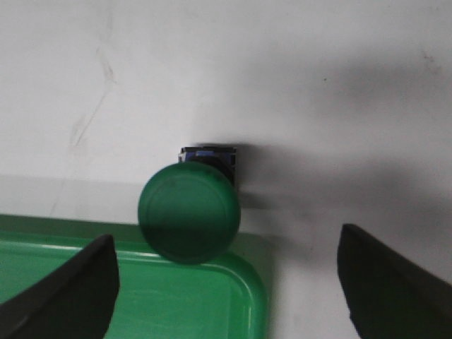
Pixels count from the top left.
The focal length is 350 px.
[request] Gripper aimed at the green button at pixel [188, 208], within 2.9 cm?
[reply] Yes
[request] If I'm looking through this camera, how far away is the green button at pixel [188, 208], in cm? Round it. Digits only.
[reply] 13
